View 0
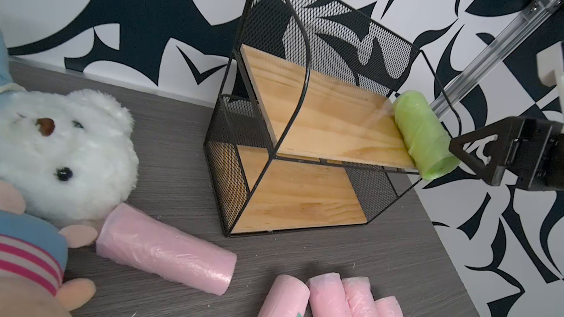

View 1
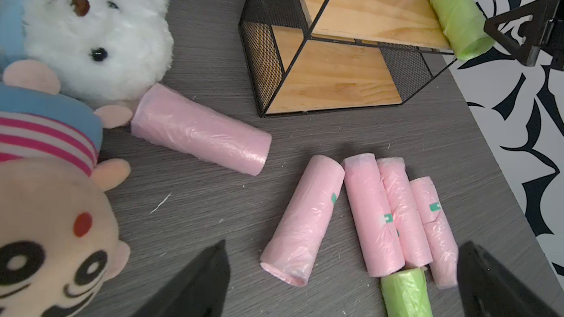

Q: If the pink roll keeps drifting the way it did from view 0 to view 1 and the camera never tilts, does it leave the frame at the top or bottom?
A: top
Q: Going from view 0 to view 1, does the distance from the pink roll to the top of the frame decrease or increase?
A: decrease
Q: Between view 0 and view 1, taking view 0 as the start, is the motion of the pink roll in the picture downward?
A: no
